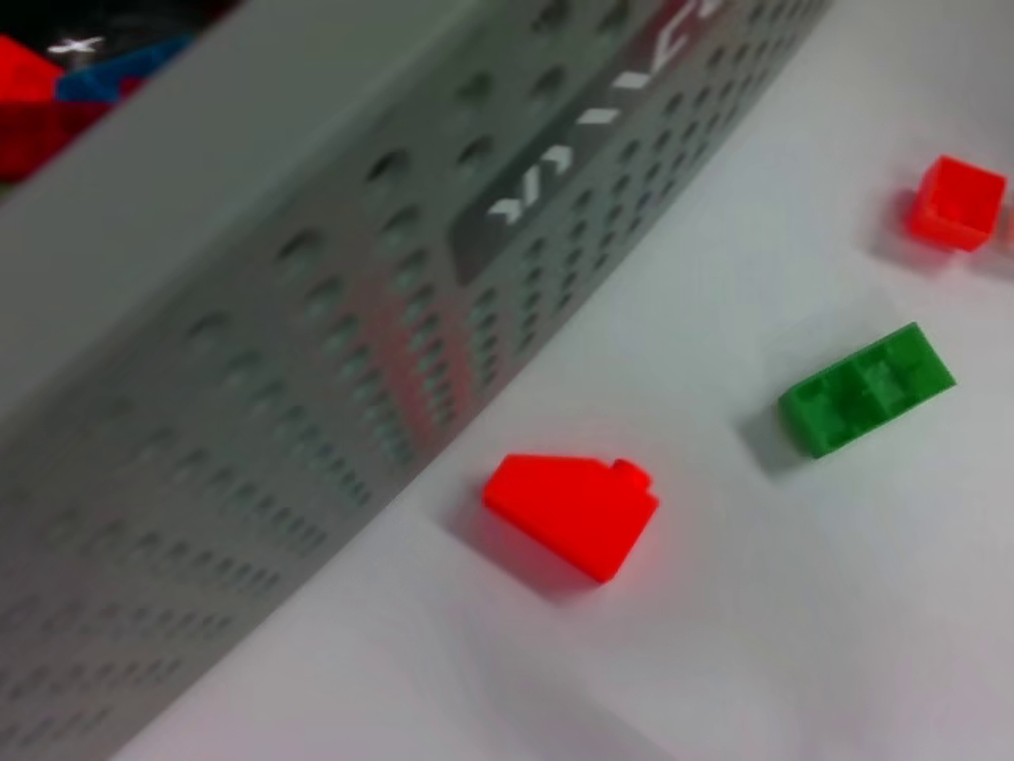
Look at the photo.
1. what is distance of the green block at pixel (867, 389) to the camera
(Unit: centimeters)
roughly 20.4 centimeters
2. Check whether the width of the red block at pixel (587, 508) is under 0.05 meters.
yes
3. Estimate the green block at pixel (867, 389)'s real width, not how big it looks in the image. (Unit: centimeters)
roughly 1.5 centimeters
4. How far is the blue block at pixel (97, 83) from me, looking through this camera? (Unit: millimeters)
roughly 222 millimeters
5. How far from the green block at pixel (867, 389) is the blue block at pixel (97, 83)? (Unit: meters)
roughly 0.184 meters
